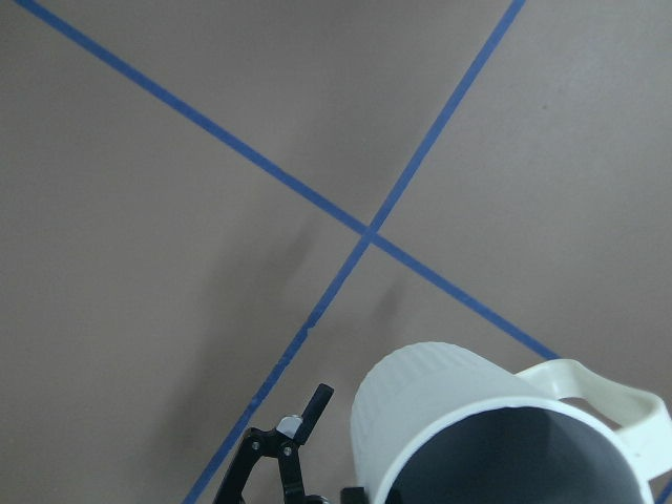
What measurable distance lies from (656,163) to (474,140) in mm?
178

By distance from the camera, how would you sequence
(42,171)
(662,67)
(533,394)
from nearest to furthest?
(533,394)
(42,171)
(662,67)

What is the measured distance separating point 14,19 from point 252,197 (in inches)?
9.98

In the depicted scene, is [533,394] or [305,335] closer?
[533,394]

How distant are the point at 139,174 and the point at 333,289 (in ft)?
0.655

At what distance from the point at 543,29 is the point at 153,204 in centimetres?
38.6

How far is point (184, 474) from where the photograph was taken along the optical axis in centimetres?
44.6

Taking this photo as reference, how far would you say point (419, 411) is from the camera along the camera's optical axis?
0.498 feet

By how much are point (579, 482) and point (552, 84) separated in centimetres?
38.1

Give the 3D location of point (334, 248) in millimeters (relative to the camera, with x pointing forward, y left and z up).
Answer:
(444, 2, 6)

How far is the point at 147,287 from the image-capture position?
0.435m

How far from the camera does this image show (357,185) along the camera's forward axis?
44.3 centimetres

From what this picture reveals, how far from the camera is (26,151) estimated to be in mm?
423

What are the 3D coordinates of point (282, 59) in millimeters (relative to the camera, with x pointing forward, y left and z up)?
(432, 47, 173)

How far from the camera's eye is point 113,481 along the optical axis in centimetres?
44.2

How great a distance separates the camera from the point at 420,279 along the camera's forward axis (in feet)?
1.480

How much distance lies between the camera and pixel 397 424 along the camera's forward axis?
0.155m

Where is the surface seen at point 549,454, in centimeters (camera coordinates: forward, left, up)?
(18.9, -8.3, -7.7)

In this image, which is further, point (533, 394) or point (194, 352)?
point (194, 352)

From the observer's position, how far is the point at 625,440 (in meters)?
0.166

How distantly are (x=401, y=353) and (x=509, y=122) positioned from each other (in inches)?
12.66

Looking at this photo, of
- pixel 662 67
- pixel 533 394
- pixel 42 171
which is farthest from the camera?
pixel 662 67
